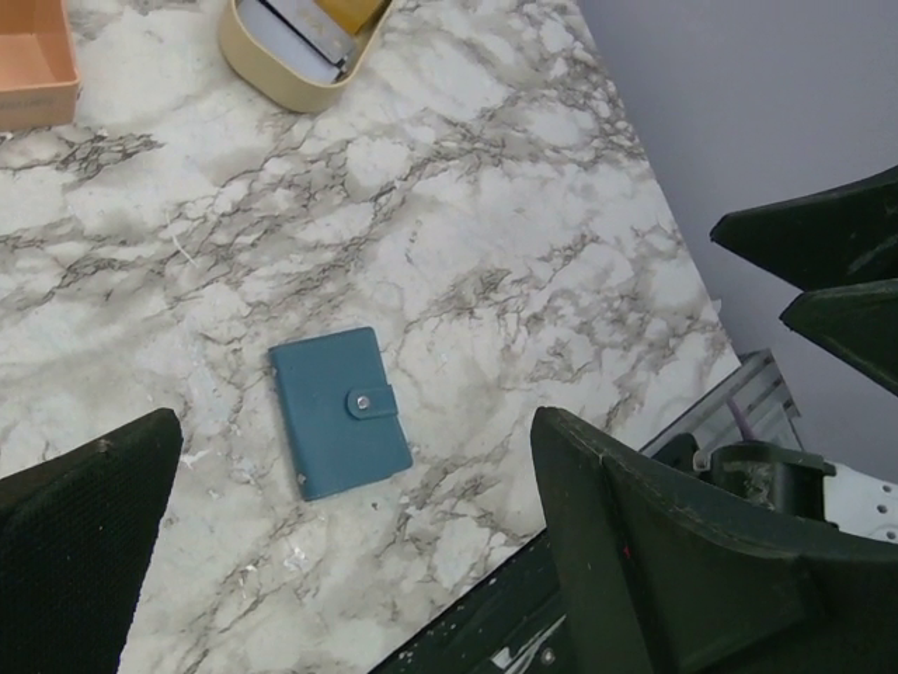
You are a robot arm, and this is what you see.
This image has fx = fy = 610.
Distance from the end of the fingers to the beige tray at pixel x=306, y=97, please. In mm, please. 361
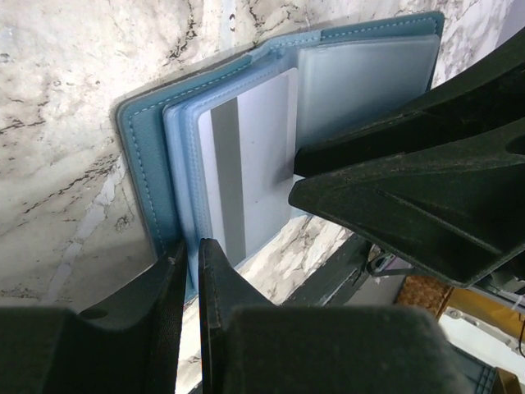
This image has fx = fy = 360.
Distance from the end of the fingers to the card holder at pixel x=283, y=51, please. In mm, please. 89
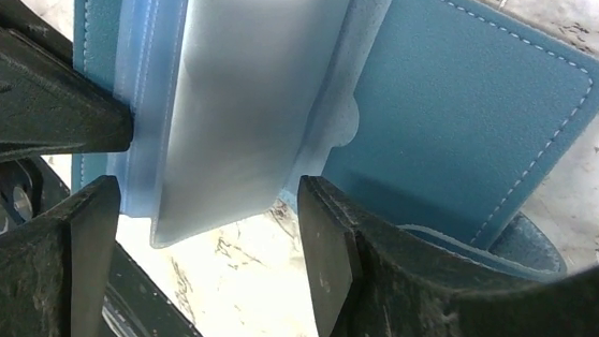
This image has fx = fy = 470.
Distance from the end of the fingers to the card holder at pixel x=456, y=99, please. In mm, please. 77
